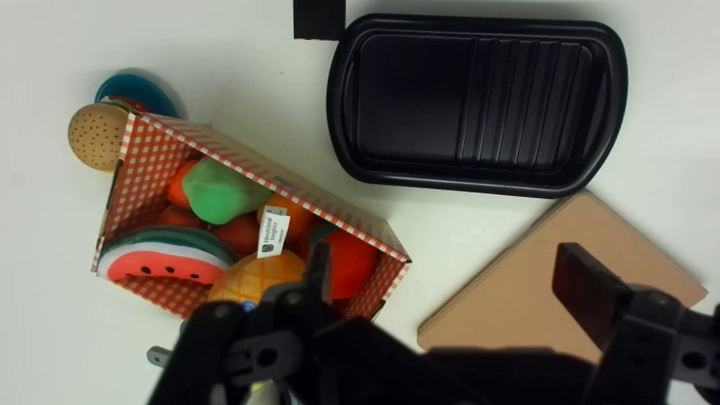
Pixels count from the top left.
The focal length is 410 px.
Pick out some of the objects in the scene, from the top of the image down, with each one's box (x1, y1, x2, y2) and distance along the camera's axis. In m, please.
black tray: [327, 15, 627, 198]; 0.384 m
blue round container: [95, 74, 179, 118]; 0.423 m
red checkered box: [92, 114, 410, 318]; 0.380 m
green plush toy: [182, 157, 272, 225]; 0.360 m
orange plush toy: [168, 160, 198, 211]; 0.410 m
brown cardboard box: [418, 191, 707, 362]; 0.454 m
orange plush toy: [257, 194, 316, 244]; 0.403 m
red plush toy: [213, 212, 259, 257]; 0.421 m
red plush toy: [309, 222, 379, 300]; 0.385 m
watermelon slice toy: [97, 226, 237, 284]; 0.377 m
orange plush toy: [208, 250, 305, 308]; 0.335 m

